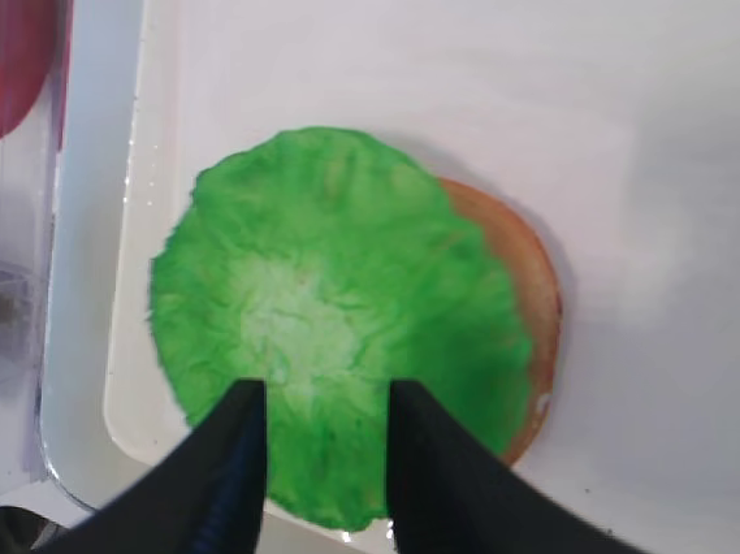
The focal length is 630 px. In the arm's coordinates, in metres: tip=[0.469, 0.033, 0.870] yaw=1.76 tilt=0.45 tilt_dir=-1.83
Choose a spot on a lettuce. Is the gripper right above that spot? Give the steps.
Lettuce: at (337, 317)
Where the gripper would land: (414, 343)
Gap right in the image ≈ -0.026 m
Gap up in the image ≈ 0.004 m
Image right, in the arm's axes = (cos(yaw), sin(yaw)) = (cos(1.76), sin(1.76)) = (-0.188, 0.982)
Image up, in the arm's axes = (-sin(yaw), cos(yaw)) = (-0.982, -0.188)
Move = gap right × image right + gap up × image up = -0.026 × (-0.188, 0.982) + 0.004 × (-0.982, -0.188) = (0.001, -0.026) m
Goal = tip + move = (0.469, 0.033) + (0.001, -0.026) = (0.470, 0.007) m
Length of the move = √(0.001² + (-0.026)²) = 0.026 m
Lined up (within 0.02 m)? 0.026 ≥ 0.02, so no
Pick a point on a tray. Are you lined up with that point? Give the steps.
Tray: at (104, 389)
Where the gripper would land: (414, 343)
Gap right in the image ≈ -0.135 m
Gap up in the image ≈ -0.040 m
Image right, in the arm's axes = (cos(yaw), sin(yaw)) = (cos(1.76), sin(1.76)) = (-0.188, 0.982)
Image up, in the arm's axes = (-sin(yaw), cos(yaw)) = (-0.982, -0.188)
Move = gap right × image right + gap up × image up = -0.135 × (-0.188, 0.982) + (-0.040) × (-0.982, -0.188) = (0.065, -0.125) m
Goal = tip + move = (0.469, 0.033) + (0.065, -0.125) = (0.534, -0.092) m
Length of the move = √(0.065² + (-0.125)²) = 0.141 m
Lined up (within 0.02 m)? 0.141 ≥ 0.02, so no
